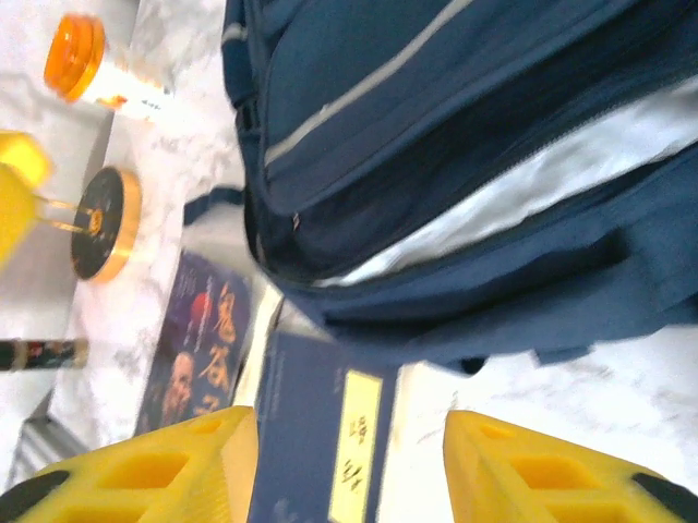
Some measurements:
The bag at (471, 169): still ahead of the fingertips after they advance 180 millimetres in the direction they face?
No

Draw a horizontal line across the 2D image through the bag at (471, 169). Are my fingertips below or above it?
Below

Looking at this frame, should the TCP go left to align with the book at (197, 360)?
Yes

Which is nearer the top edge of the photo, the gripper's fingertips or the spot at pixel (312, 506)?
The gripper's fingertips

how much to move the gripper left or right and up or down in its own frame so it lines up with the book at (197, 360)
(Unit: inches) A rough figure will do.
Left: 5 inches, down: 6 inches

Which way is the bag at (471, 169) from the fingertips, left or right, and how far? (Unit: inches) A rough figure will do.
Right: 2 inches

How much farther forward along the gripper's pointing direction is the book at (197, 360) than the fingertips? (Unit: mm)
236 millimetres

